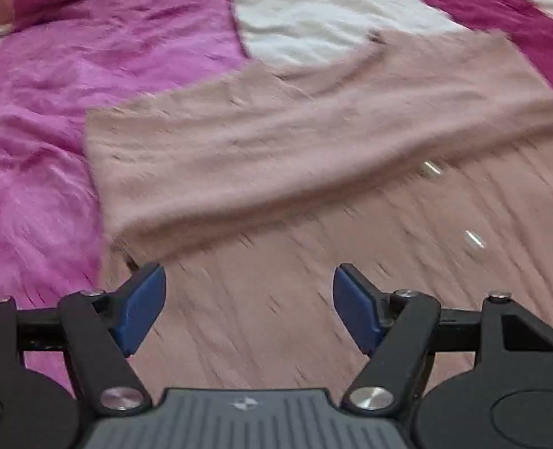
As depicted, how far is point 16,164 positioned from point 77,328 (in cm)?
34.4

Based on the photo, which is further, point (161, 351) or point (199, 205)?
point (199, 205)

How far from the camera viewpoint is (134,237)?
0.252 meters

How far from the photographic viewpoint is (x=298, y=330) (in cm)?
23.3

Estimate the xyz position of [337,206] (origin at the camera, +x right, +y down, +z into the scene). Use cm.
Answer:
(4.1, -1.2, 28.4)

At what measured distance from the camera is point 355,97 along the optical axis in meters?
0.351

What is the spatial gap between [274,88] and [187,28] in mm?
215

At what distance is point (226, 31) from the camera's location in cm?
49.9

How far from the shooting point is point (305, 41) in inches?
18.18

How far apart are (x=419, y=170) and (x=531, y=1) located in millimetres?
468

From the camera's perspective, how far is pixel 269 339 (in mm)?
231

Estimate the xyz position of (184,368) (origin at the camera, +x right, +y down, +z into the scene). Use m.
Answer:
(-0.049, 0.080, 0.219)

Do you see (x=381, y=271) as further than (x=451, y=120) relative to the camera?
No

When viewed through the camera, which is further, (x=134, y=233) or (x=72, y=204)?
(x=72, y=204)

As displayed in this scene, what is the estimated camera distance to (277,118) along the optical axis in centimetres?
34.3

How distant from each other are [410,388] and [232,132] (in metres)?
0.293

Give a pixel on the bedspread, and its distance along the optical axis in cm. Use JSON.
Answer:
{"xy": [114, 55], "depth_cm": 47.5}

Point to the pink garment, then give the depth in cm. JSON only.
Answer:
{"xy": [303, 124], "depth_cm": 33.5}

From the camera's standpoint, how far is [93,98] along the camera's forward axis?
1.327ft
